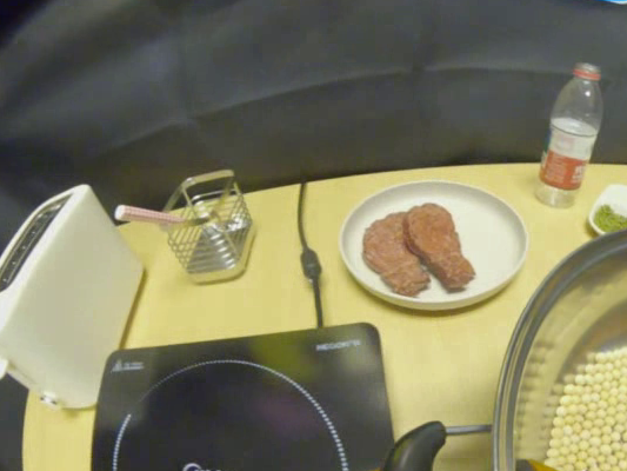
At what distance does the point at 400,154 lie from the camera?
55.4cm

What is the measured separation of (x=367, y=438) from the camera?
219 millimetres

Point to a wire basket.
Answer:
(209, 221)

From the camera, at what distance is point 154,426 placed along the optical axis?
0.866 feet

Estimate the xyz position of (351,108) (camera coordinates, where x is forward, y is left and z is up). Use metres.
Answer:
(0.507, -0.040, 0.203)

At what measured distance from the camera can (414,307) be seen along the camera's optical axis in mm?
345

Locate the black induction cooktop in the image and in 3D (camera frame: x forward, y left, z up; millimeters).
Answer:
[227,451], at (234, 79, -170)

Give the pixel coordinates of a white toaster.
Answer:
[51,292]

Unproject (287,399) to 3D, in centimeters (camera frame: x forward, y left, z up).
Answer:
(25.8, 2.7, -13.5)

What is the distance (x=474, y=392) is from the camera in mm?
270

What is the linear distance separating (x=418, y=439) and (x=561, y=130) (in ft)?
1.437

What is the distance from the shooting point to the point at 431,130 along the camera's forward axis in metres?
0.521

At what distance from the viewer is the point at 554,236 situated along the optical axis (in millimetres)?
395

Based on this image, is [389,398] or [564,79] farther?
[564,79]

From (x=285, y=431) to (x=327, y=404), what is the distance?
0.040 meters

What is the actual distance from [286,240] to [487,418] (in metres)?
0.342

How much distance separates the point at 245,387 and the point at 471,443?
186mm

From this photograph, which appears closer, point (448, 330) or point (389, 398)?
point (389, 398)

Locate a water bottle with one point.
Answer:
(571, 139)

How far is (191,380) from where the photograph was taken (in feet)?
0.959

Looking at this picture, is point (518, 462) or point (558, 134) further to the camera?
point (558, 134)
